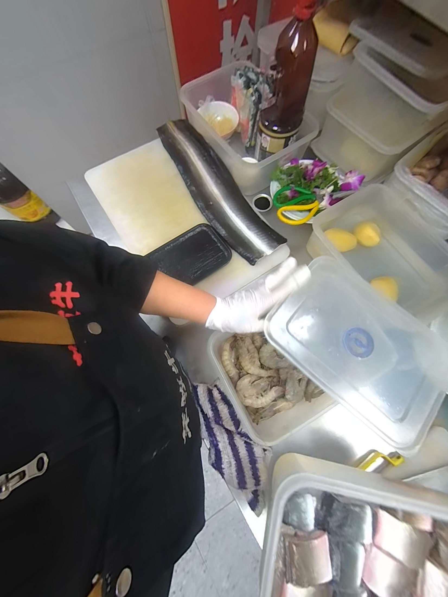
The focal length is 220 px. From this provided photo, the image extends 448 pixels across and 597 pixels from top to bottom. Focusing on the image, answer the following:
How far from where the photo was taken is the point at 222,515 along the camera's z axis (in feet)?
3.407

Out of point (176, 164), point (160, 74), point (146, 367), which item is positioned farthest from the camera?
point (160, 74)

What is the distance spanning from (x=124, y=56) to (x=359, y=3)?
90.1 centimetres

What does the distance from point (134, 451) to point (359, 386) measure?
0.353 meters

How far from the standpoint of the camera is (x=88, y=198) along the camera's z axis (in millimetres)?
612

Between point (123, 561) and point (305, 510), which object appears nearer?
point (123, 561)

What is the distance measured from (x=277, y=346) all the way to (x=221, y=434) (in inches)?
8.35

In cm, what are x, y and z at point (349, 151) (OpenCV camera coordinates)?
(34.6, -40.5, 59.4)

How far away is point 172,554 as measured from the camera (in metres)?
0.185

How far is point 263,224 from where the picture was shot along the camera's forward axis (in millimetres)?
563

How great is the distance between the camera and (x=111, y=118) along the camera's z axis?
1.208 m

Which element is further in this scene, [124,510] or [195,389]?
[195,389]

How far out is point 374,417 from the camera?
34.8cm

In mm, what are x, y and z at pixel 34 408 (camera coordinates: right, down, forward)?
(-127, 74, 144)

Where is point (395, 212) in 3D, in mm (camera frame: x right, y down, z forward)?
(401, -201, 506)

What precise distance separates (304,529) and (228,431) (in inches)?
6.97

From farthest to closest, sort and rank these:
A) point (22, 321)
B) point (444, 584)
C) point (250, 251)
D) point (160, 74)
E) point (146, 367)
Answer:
point (160, 74) > point (250, 251) > point (444, 584) > point (146, 367) > point (22, 321)

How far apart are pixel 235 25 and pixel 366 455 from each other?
61.57 inches

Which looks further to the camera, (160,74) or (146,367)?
(160,74)

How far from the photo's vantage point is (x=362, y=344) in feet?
1.254

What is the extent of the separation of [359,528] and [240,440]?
8.05 inches

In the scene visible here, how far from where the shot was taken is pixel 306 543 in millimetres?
282

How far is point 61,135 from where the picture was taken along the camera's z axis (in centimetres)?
123.9
